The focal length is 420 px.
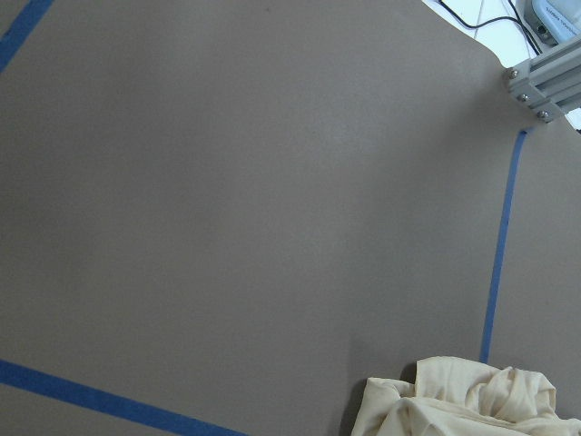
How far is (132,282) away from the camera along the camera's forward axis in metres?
0.238

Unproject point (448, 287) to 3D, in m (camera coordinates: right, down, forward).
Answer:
(0.129, 0.055, 0.346)

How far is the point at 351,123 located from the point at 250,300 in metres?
0.160

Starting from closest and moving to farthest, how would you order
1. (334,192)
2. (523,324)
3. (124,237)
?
(124,237)
(334,192)
(523,324)

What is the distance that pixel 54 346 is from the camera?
0.215m

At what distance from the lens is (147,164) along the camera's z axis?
253mm

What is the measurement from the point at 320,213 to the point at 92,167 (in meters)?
0.150

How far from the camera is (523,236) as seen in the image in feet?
1.318

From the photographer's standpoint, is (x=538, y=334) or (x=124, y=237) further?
(x=538, y=334)

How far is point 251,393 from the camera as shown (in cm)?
25.6

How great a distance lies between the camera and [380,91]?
0.351 m

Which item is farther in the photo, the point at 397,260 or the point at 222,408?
the point at 397,260

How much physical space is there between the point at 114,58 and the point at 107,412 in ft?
0.663

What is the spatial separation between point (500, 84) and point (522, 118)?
4.2 centimetres

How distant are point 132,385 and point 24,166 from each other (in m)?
0.130

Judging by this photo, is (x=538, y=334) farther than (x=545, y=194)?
No

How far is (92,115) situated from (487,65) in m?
0.372

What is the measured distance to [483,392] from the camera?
0.313m

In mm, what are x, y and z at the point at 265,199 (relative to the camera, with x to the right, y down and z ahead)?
(-17, -14, 285)

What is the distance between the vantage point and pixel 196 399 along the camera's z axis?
0.241 meters

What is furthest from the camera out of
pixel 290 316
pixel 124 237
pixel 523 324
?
pixel 523 324

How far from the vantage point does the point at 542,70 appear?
1.302 ft

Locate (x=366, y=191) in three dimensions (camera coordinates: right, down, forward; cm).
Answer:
(5.8, -2.3, 32.6)
